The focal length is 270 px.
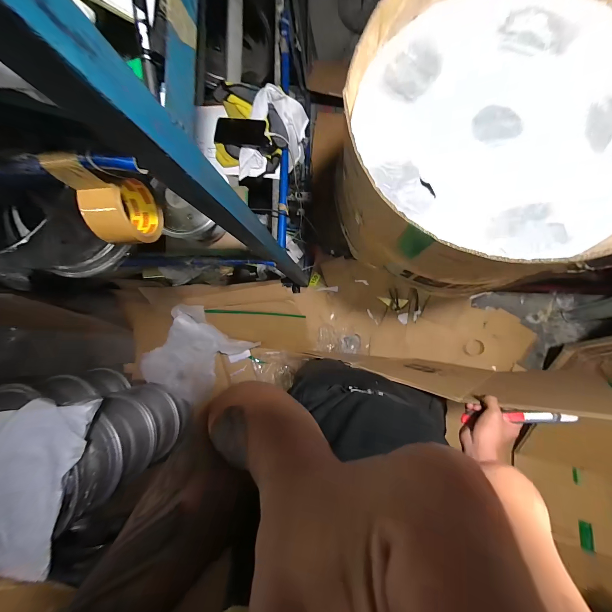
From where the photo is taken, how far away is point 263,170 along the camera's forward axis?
0.887 meters

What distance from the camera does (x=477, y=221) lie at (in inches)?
17.87

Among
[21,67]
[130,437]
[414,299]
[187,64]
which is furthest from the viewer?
[414,299]

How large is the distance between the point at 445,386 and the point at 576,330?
1.153m

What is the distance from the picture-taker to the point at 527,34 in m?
0.477

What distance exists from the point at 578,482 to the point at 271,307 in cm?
157.1

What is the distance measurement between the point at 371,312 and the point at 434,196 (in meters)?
1.033

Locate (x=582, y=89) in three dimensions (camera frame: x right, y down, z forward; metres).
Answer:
(0.469, -0.368, 0.456)

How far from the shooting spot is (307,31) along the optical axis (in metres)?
1.560

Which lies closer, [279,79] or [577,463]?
[279,79]

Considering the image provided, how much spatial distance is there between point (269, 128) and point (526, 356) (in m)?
1.556

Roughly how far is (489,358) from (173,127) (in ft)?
5.239

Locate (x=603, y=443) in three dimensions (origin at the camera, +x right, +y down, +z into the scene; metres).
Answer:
(1.286, 0.596, 1.161)

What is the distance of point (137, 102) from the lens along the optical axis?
9.39 inches

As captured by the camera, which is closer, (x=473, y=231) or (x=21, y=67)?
(x=21, y=67)

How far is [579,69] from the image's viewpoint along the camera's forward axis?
1.504 feet

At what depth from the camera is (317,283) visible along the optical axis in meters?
1.482

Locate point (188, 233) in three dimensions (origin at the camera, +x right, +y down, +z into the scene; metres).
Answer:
(-0.303, -0.187, 0.692)

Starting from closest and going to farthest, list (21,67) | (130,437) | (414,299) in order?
(21,67) < (130,437) < (414,299)

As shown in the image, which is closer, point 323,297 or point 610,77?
point 610,77

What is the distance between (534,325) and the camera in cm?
136.8

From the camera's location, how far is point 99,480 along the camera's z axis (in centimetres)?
96.4

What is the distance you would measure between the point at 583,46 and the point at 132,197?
0.795m
